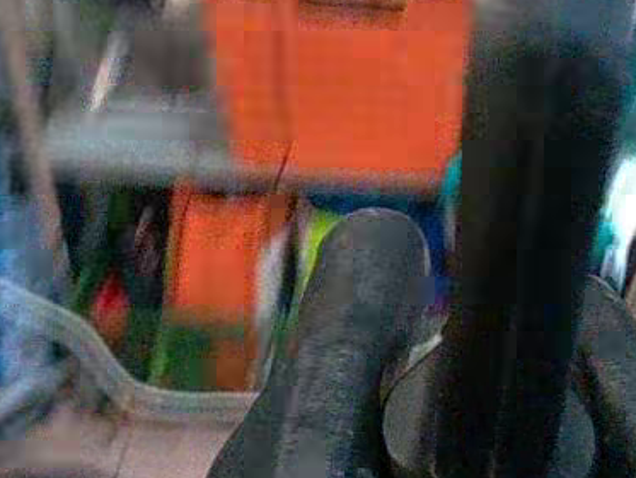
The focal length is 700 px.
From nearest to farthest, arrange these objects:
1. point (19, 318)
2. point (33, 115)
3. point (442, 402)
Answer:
point (442, 402) < point (33, 115) < point (19, 318)

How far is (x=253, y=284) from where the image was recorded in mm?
885

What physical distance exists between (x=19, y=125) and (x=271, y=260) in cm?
31.9

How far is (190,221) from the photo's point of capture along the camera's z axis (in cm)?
84.6

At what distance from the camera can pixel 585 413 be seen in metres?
0.06

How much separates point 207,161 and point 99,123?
0.527 feet

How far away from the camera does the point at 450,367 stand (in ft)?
0.18

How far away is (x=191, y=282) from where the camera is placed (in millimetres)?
890

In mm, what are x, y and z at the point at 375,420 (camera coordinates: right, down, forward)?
(5, 17, 62)

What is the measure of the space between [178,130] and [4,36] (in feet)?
0.67

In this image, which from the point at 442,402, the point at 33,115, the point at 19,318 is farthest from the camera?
the point at 19,318

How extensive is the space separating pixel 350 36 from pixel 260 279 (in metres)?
0.34

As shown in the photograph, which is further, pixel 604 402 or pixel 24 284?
pixel 24 284

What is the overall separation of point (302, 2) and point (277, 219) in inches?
11.25

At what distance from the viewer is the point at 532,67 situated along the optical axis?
0.05 meters

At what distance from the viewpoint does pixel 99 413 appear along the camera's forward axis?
1087mm

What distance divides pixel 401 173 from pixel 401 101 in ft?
0.30

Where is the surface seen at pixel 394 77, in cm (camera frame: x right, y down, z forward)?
(7.9, -16.2, 70.5)

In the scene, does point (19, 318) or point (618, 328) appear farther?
point (19, 318)

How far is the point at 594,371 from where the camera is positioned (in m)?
0.06

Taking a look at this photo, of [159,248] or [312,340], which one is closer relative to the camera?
[312,340]

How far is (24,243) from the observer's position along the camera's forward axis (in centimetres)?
95.6

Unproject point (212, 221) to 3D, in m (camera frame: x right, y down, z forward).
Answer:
(-0.121, -0.020, 0.842)
